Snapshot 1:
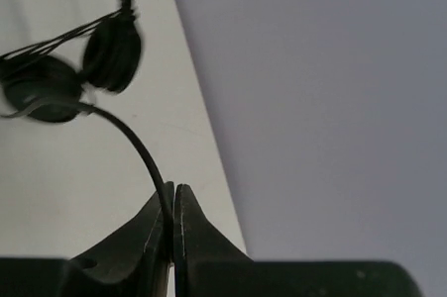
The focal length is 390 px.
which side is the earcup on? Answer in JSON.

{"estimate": "left"}

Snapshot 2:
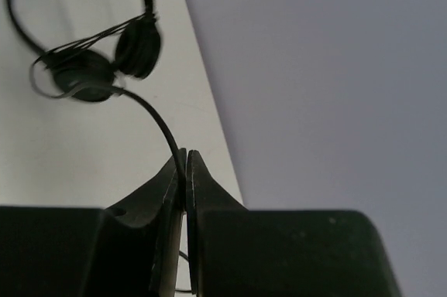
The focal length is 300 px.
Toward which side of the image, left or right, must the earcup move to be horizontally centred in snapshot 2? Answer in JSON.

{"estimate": "right"}

